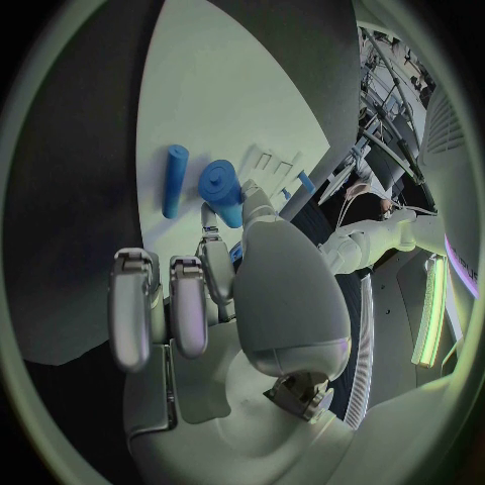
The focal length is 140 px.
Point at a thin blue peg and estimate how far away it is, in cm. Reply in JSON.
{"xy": [174, 181], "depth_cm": 8.6}
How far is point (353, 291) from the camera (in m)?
1.772
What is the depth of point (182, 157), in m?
0.077
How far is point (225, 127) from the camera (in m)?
0.097
